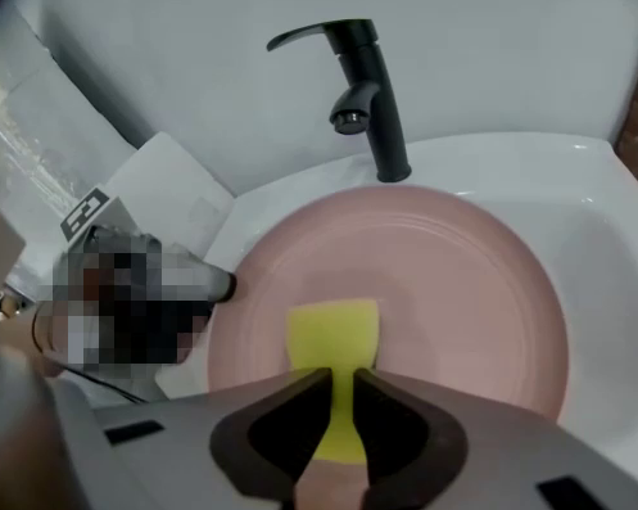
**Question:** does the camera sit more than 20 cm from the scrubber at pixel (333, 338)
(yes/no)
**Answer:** no

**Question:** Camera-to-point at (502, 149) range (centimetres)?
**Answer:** 17.2

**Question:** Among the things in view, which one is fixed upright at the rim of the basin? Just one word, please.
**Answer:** Faucet

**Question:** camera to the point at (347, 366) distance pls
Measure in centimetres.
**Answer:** 10.7

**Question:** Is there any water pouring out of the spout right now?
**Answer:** No, no water is coming out of the spout.

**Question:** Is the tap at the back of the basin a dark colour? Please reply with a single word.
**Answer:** Yes

